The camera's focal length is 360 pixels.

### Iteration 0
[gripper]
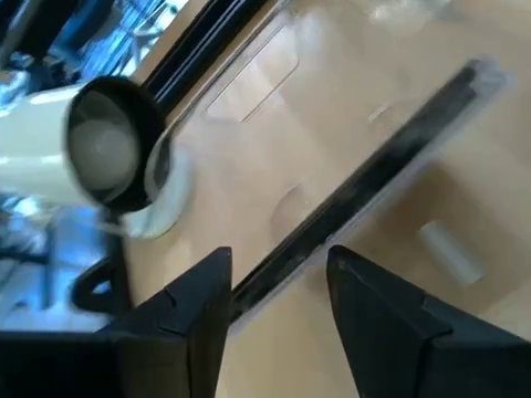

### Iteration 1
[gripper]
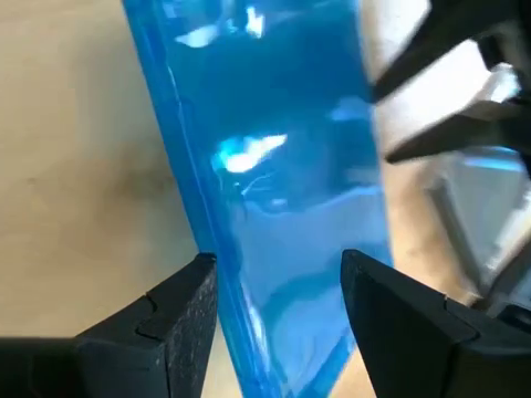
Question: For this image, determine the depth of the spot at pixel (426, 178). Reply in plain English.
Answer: The spot at pixel (426, 178) lies at roughly 0.283 m from the camera.

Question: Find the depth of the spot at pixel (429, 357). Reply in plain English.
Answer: The depth at the spot at pixel (429, 357) is 0.064 m.

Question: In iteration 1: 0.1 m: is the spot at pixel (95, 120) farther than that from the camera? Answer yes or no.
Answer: yes

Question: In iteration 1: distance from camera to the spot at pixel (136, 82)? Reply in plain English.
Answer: Along the camera's viewing axis, the spot at pixel (136, 82) is 0.139 m out.

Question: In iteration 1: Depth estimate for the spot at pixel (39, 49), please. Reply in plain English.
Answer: The depth of the spot at pixel (39, 49) is 0.116 m.

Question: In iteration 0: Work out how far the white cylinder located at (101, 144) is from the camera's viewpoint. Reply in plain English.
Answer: The white cylinder located at (101, 144) appears at a camera distance of 0.282 m.

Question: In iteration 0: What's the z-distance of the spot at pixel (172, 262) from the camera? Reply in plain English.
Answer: The spot at pixel (172, 262) sits 0.341 m from the camera.

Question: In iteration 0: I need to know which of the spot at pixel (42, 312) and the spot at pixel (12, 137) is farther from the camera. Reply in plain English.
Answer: Comparing how far the spot at pixel (42, 312) and the spot at pixel (12, 137) are from the camera, the farther is the spot at pixel (42, 312).

